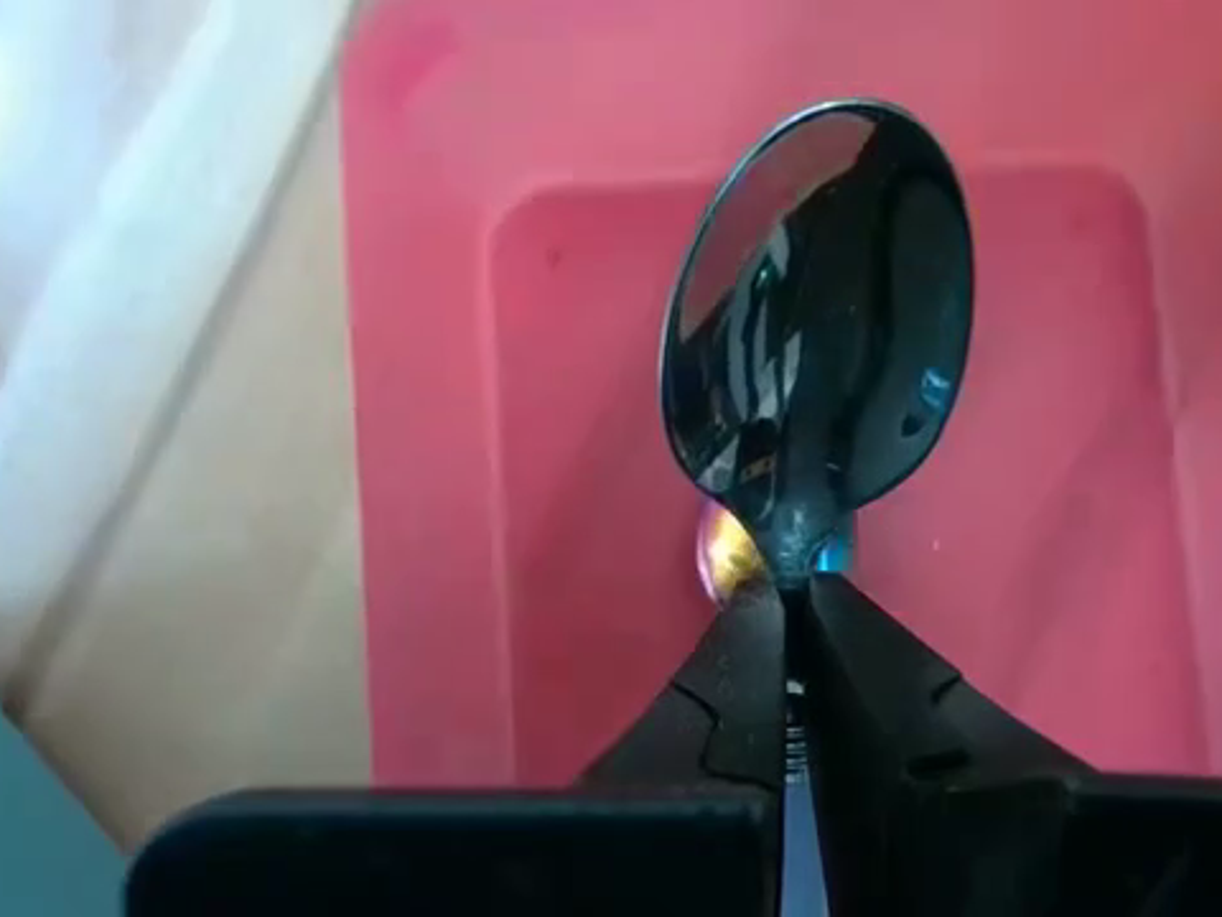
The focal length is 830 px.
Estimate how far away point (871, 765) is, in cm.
6.7
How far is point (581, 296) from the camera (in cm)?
20.0
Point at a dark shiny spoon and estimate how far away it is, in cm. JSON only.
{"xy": [823, 296], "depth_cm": 10.4}
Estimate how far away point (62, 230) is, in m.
0.196
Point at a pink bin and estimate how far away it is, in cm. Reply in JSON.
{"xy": [1172, 546], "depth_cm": 20.3}
